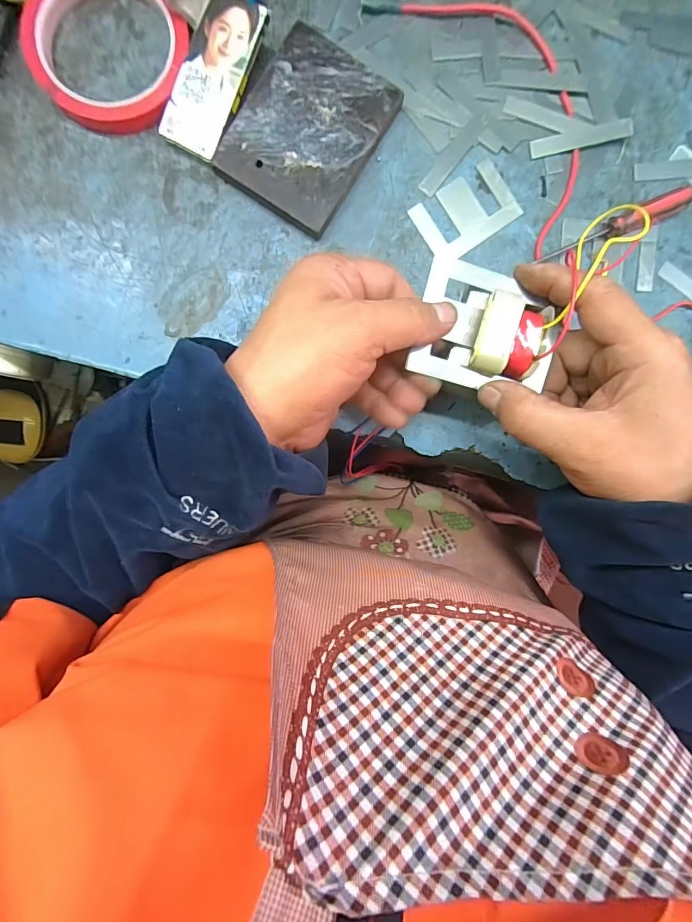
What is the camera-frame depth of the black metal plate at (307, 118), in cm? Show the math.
Opposite edges: (355, 58), (259, 202)
Physical size across the line of sight ≈ 11.1 cm
Size in the image = √((355 − 259)² + (202 − 58)²) = 173 px
Focal length ≈ 440 px
Depth = focal length × physical size / size in the image = 440 × 11.1 / 173 = 28.2 cm
